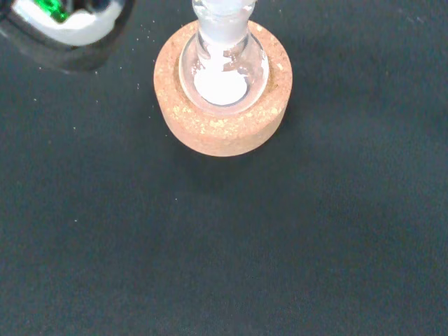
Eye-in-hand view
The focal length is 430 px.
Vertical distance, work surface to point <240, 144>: 1.6cm.
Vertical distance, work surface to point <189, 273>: 0.0cm.
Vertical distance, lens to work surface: 24.4cm.
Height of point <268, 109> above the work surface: 2.7cm.
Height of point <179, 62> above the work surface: 3.1cm.
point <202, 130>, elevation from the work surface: 2.7cm.
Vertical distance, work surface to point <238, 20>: 8.1cm.
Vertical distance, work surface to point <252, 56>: 3.9cm.
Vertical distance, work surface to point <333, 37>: 0.0cm.
